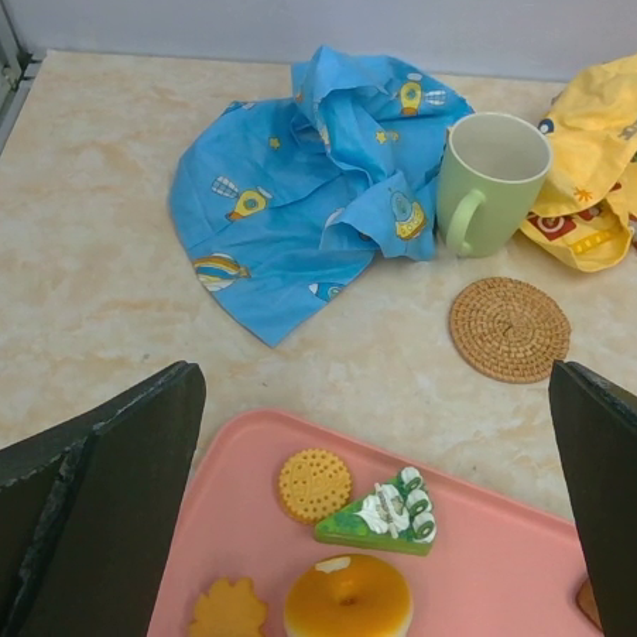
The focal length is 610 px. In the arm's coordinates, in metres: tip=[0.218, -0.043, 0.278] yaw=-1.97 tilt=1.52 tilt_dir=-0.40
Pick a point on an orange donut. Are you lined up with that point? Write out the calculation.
Orange donut: pixel (349, 600)
Spot straight below the gripper: (331, 588)
Error right in the picture ≈ 0.010 m
Error up in the picture ≈ -0.006 m
Picture right, in the arm's axes = (cos(yaw), sin(yaw)) = (cos(-1.97), sin(-1.97)) = (-0.389, -0.921)
Picture up, in the arm's axes = (-sin(yaw), cos(yaw)) = (0.921, -0.389)
Move = error right × picture right + error up × picture up = 0.010 × (-0.389, -0.921) + (-0.006) × (0.921, -0.389) = (-0.009, -0.007) m
Target = tip + move = (0.218, -0.043) + (-0.009, -0.007) = (0.209, -0.050) m
Distance to move = √((-0.009)² + (-0.007)²) = 0.011 m
Lined up (within 0.02 m)? 0.011 < 0.02, so yes
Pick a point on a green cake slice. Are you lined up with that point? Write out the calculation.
Green cake slice: pixel (387, 520)
Spot straight below the gripper: (331, 588)
Error right in the picture ≈ 0.032 m
Error up in the picture ≈ 0.038 m
Picture right, in the arm's axes = (cos(yaw), sin(yaw)) = (cos(-1.97), sin(-1.97)) = (-0.389, -0.921)
Picture up, in the arm's axes = (-sin(yaw), cos(yaw)) = (0.921, -0.389)
Move = error right × picture right + error up × picture up = 0.032 × (-0.389, -0.921) + 0.038 × (0.921, -0.389) = (0.023, -0.044) m
Target = tip + move = (0.218, -0.043) + (0.023, -0.044) = (0.241, -0.087) m
Distance to move = √(0.023² + (-0.044)²) = 0.050 m
Lined up (within 0.02 m)? 0.050 ≥ 0.02, so no
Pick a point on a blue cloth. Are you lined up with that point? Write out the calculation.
Blue cloth: pixel (308, 171)
Spot straight below the gripper: (331, 588)
Error right in the picture ≈ -0.035 m
Error up in the picture ≈ 0.346 m
Picture right, in the arm's axes = (cos(yaw), sin(yaw)) = (cos(-1.97), sin(-1.97)) = (-0.389, -0.921)
Picture up, in the arm's axes = (-sin(yaw), cos(yaw)) = (0.921, -0.389)
Move = error right × picture right + error up × picture up = -0.035 × (-0.389, -0.921) + 0.346 × (0.921, -0.389) = (0.332, -0.102) m
Target = tip + move = (0.218, -0.043) + (0.332, -0.102) = (0.550, -0.145) m
Distance to move = √(0.332² + (-0.102)²) = 0.347 m
Lined up (within 0.02 m)? 0.347 ≥ 0.02, so no
